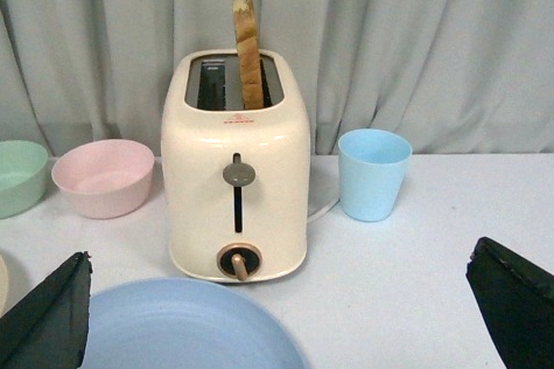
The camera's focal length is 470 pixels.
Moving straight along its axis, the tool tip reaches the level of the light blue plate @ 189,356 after 0.162m.
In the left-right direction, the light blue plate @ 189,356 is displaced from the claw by 0.036m left.
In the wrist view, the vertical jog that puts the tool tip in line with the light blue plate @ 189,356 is 0.259m down.
